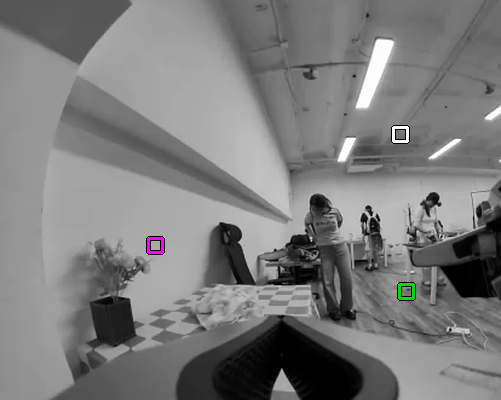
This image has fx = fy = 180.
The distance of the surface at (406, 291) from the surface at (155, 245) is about 10.9 ft.
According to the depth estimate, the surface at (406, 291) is 6.5 ft from the camera.
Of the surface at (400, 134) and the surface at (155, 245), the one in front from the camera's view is the surface at (155, 245).
